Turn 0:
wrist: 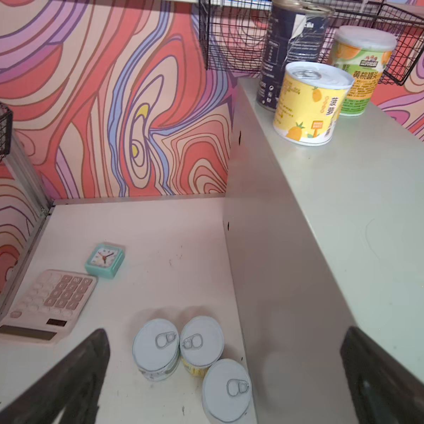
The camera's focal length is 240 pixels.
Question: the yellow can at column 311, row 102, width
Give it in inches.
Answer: 2.6 inches

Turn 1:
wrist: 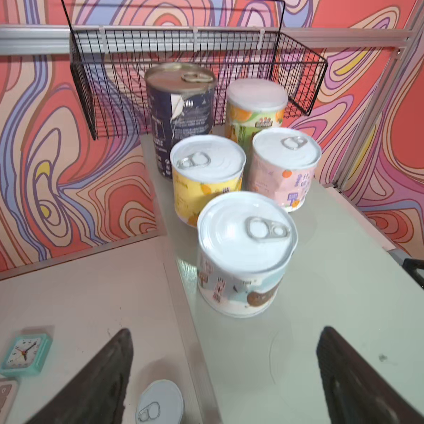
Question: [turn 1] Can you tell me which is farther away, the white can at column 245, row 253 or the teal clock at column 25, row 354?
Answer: the teal clock

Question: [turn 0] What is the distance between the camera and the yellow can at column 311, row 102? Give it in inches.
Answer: 9.8 inches

